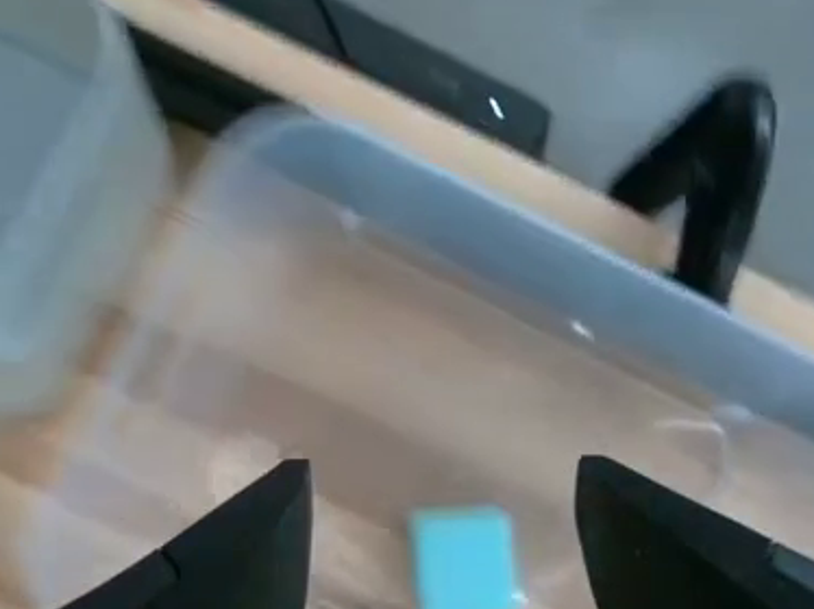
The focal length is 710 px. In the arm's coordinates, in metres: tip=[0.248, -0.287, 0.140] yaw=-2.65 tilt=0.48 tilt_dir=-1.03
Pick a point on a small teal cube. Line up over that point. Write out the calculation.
Small teal cube: at (462, 536)
Going straight down, the gripper lands at: (426, 464)
Offset right in the picture ≈ 0.009 m
Offset up in the picture ≈ -0.021 m
Picture right, in the arm's axes = (cos(yaw), sin(yaw)) = (cos(-2.65), sin(-2.65)) = (-0.882, -0.472)
Picture up, in the arm's axes = (-sin(yaw), cos(yaw)) = (0.472, -0.882)
Move = offset right × picture right + offset up × picture up = 0.009 × (-0.882, -0.472) + (-0.021) × (0.472, -0.882) = (-0.018, 0.014) m
Goal = tip + move = (0.248, -0.287) + (-0.018, 0.014) = (0.230, -0.273) m
Length of the move = √((-0.018)² + 0.014²) = 0.023 m
Lined up before the move (within 0.02 m)? 0.023 ≥ 0.02, so no
